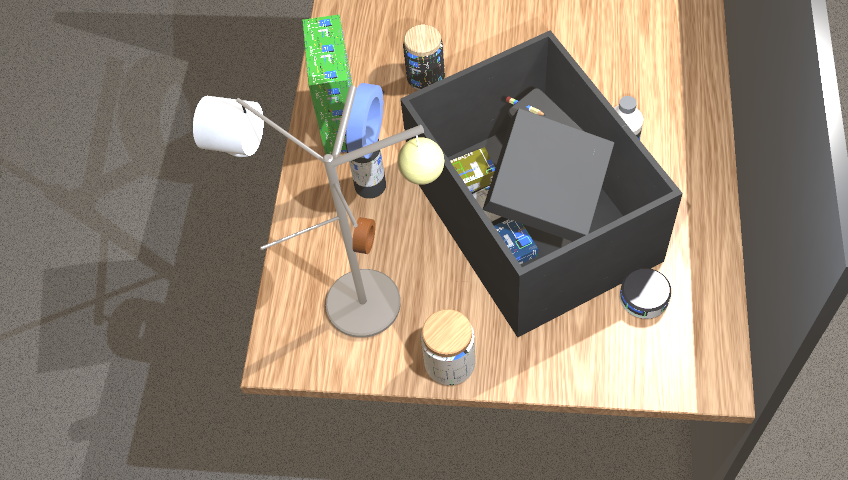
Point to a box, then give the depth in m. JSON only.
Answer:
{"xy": [548, 176], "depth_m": 1.715}

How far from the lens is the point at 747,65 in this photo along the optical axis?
1885mm

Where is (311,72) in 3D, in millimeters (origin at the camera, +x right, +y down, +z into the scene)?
(-199, -296, 1853)

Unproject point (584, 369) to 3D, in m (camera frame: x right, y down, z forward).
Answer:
(0.269, 0.217, 1.759)

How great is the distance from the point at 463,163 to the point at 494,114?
118mm

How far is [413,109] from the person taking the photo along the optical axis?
70.28 inches

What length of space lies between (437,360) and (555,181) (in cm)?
34.9

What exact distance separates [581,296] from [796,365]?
40.5 centimetres

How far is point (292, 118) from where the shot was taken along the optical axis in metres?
2.07

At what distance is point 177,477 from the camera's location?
235.0 centimetres

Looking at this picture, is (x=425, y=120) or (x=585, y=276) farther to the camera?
(x=425, y=120)

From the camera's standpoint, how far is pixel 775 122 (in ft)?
5.41

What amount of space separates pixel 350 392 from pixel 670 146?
2.500ft

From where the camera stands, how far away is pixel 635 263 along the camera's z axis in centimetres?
179.6

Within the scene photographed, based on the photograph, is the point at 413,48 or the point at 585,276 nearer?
the point at 585,276

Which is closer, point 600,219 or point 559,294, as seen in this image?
point 559,294

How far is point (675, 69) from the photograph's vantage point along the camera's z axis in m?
2.07

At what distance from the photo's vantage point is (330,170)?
4.852ft
